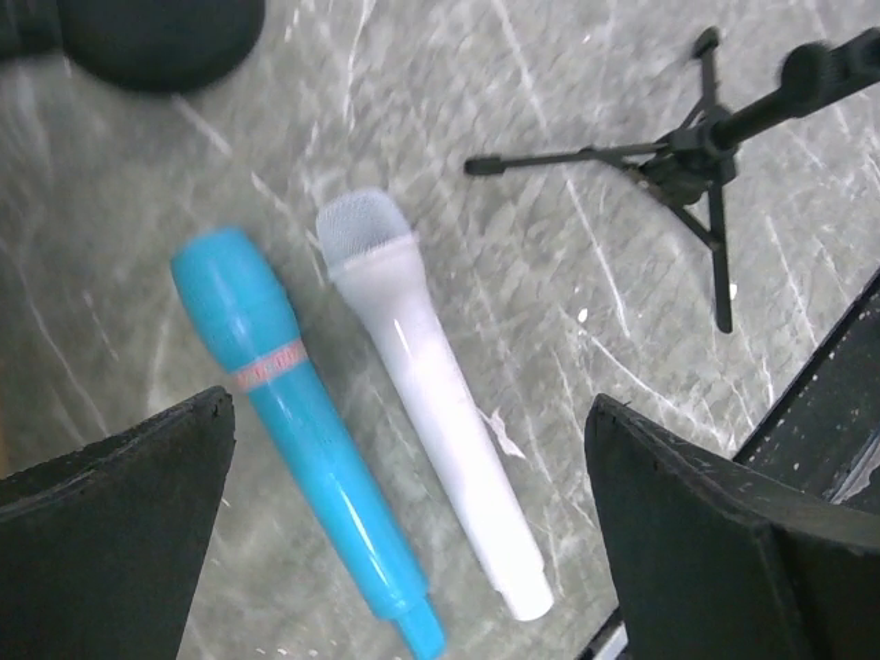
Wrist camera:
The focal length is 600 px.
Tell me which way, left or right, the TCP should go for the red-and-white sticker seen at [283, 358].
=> left
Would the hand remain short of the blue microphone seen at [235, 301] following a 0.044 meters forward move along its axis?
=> yes
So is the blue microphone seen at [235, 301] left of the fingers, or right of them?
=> left
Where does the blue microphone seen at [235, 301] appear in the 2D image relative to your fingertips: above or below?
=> above
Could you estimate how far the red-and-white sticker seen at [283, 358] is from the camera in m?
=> 0.272
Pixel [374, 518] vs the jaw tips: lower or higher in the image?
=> lower
